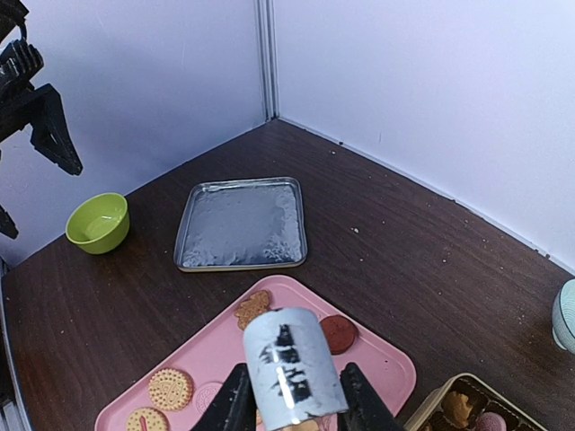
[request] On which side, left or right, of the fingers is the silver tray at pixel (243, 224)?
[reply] Left
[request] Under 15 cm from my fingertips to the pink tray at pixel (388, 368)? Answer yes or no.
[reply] No
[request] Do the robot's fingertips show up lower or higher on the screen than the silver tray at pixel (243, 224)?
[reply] Lower
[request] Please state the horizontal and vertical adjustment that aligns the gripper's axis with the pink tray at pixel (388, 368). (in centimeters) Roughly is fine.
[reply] Right: 10 cm, down: 18 cm
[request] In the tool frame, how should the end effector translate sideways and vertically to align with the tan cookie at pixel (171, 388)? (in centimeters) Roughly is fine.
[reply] Left: 13 cm, down: 19 cm
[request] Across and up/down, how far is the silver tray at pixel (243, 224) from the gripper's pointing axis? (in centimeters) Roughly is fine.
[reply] Left: 8 cm, down: 11 cm
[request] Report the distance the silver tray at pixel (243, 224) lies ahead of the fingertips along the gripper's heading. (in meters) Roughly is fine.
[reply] 0.35 m
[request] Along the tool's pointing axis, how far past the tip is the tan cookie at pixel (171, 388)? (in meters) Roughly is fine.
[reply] 0.11 m
